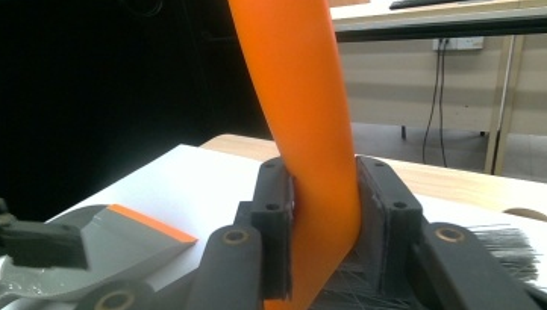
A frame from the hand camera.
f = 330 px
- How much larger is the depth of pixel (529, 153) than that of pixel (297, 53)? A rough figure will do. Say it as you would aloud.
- one hundred thirty-six centimetres
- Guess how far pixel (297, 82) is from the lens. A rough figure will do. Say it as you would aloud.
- eight centimetres
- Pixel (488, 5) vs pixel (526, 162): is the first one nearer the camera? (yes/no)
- yes
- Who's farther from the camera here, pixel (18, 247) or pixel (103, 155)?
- pixel (103, 155)
